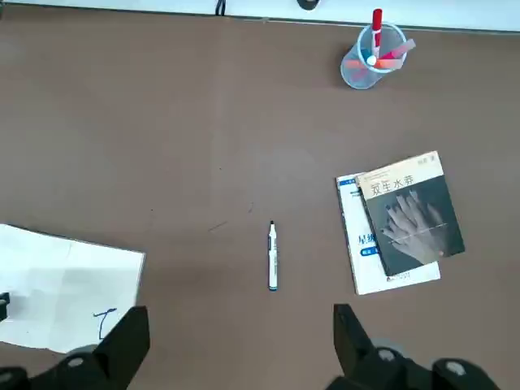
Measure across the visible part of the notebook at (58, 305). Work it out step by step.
Actual span ~ 20.7 cm
Endpoints: (50, 348), (72, 240)
Span in the image = sqrt((72 - 50)**2 + (348 - 240)**2) = 110 px
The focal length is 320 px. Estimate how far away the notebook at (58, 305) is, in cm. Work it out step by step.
Depth = focal length * actual span / span in the image = 320 * 20.7 / 110 = 60.2 cm
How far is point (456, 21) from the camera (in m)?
0.645
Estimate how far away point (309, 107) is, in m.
0.632
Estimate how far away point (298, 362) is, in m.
0.623
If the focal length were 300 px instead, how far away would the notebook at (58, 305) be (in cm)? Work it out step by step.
Depth = focal length * actual span / span in the image = 300 * 20.7 / 110 = 56.5 cm
